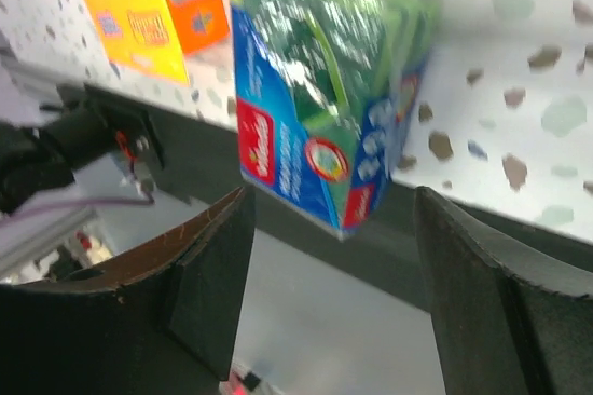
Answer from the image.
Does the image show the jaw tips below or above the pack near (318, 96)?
below
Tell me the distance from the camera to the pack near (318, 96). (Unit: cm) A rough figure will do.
18
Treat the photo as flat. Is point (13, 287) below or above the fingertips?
below
